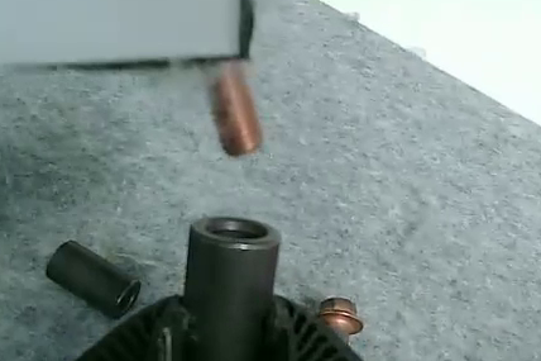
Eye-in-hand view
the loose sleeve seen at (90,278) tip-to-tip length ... 3.8 centimetres.
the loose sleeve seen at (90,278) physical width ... 1.7 centimetres.
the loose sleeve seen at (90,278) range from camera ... 22.0 centimetres.
